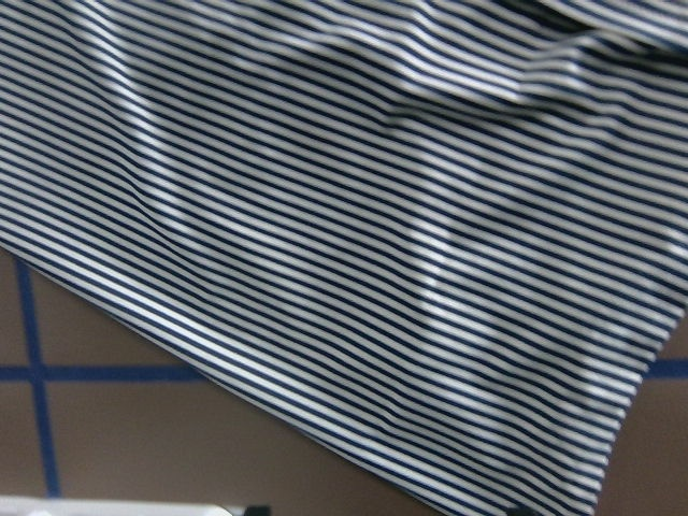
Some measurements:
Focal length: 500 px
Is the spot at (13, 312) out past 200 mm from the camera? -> Yes.
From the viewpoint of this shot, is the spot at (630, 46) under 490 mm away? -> Yes.
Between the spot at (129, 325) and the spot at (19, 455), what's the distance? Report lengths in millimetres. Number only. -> 133
